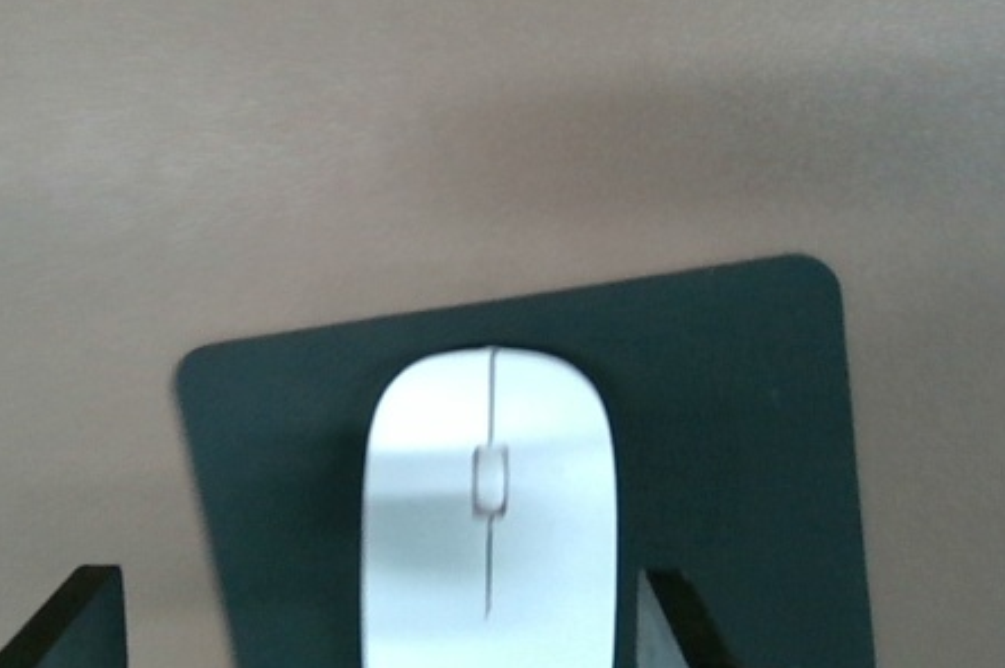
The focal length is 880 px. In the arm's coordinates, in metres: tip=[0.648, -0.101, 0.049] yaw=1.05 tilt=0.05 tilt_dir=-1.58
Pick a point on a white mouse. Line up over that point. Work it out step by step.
White mouse: at (486, 567)
Going straight down, the gripper lands at: (395, 551)
Offset right in the image ≈ 0.020 m
Offset up in the image ≈ -0.005 m
Image right, in the arm's axes = (cos(yaw), sin(yaw)) = (cos(1.05), sin(1.05)) = (0.498, 0.867)
Image up, in the arm's axes = (-sin(yaw), cos(yaw)) = (-0.867, 0.498)
Move = offset right * image right + offset up * image up = 0.020 * (0.498, 0.867) + (-0.005) * (-0.867, 0.498) = (0.014, 0.015) m
Goal = tip + move = (0.648, -0.101) + (0.014, 0.015) = (0.662, -0.086) m
Length of the move = sqrt(0.014^2 + 0.015^2) = 0.021 m
Already lined up (within 0.02 m)? 0.021 >= 0.02, so no
